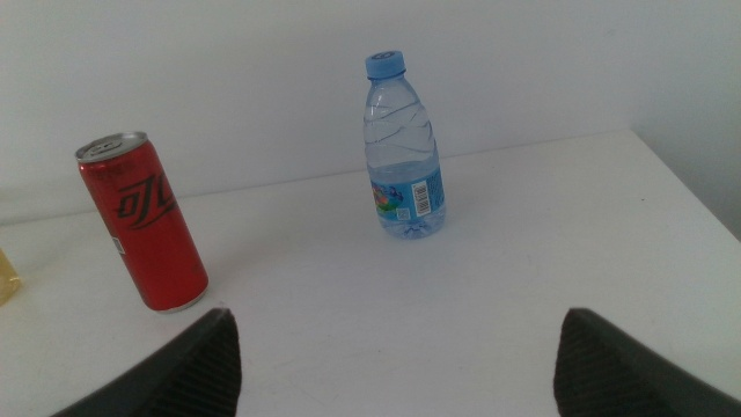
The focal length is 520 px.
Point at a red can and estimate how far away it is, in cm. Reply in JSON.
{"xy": [140, 220], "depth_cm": 41.0}
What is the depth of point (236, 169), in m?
0.66
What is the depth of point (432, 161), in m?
0.47
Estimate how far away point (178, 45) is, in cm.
58.8
